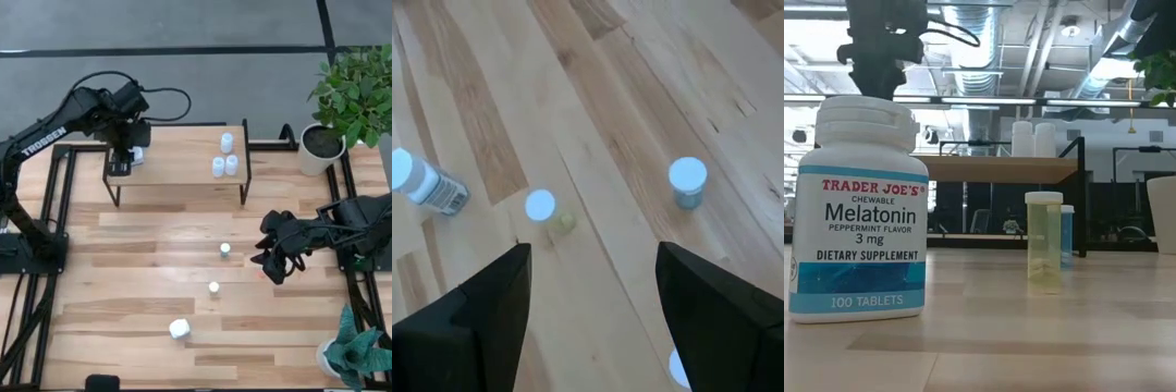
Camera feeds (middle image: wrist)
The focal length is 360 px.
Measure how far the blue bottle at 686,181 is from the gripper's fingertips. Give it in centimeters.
16.9 cm
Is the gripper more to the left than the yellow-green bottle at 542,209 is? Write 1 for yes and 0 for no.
0
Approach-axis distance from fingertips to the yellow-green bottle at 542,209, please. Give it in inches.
6.7 in
